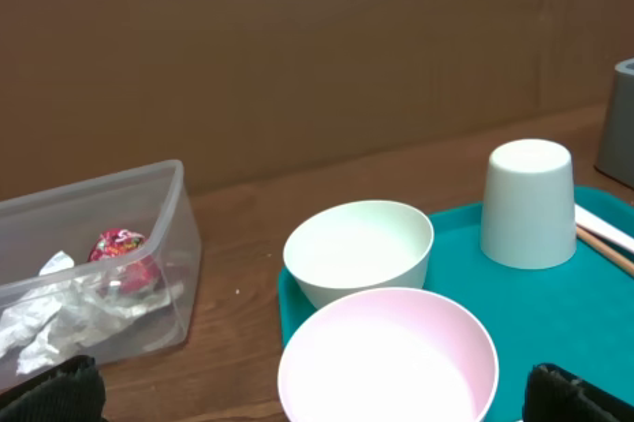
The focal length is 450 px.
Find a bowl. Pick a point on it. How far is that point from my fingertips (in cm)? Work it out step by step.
Where the fingertips would meet: pixel (310, 381), depth ≈ 9.5 cm
Bowl: pixel (358, 249), depth ≈ 40.2 cm
Ahead = object depth − fingertip depth = 40.2 − 9.5 = 30.7 cm
Right of the fingertips ≈ 4.0 cm
Down from the fingertips ≈ -1.1 cm
Straight-line distance = √(ahead² + right² + down²) = √(30.7² + 4.0² + (-1.1)²) = 31.0 cm
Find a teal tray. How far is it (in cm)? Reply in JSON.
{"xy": [570, 316], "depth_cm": 30.2}
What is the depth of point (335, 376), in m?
0.28
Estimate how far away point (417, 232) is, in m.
0.36
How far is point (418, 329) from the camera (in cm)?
28.7
